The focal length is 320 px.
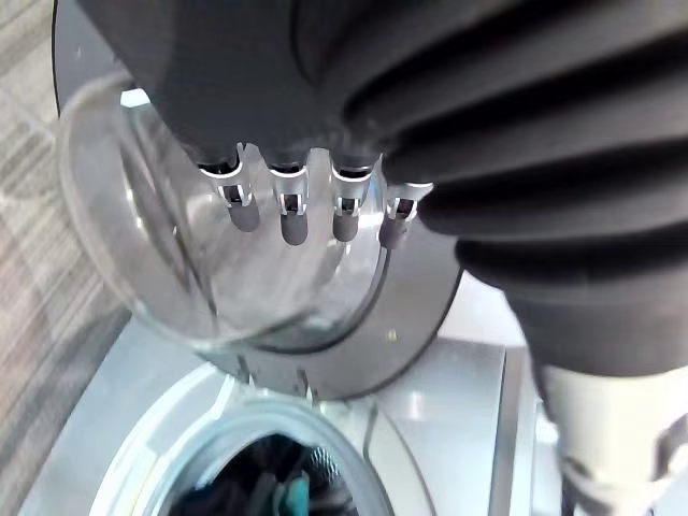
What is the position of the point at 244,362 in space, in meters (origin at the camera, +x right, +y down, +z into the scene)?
(-0.125, 0.109, 0.375)

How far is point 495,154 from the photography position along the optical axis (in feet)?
0.192

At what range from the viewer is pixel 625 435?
0.110 m

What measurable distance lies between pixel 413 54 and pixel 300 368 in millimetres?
340

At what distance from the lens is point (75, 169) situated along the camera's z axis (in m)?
0.251

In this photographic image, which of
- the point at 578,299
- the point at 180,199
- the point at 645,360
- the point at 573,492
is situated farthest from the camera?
the point at 180,199

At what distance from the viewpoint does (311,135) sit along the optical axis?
86 mm

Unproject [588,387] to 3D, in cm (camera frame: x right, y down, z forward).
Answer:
(7.2, 3.7, 10.0)

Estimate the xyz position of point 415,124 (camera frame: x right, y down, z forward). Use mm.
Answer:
(13, -29, 65)

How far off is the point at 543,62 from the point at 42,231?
681 millimetres

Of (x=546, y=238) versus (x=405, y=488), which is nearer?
(x=546, y=238)

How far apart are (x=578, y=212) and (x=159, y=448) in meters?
0.544

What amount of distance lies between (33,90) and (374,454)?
685 mm

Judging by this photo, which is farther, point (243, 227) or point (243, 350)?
point (243, 350)

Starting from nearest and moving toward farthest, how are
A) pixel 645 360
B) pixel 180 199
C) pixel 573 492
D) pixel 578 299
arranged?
pixel 578 299
pixel 645 360
pixel 573 492
pixel 180 199

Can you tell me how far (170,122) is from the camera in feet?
0.274

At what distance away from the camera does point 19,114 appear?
46.4 centimetres

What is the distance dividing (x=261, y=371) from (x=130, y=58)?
35.3 centimetres

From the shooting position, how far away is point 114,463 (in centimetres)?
44.9

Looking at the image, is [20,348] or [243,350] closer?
[243,350]

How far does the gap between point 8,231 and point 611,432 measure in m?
0.696

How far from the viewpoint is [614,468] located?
116 millimetres

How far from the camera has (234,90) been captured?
0.073 metres
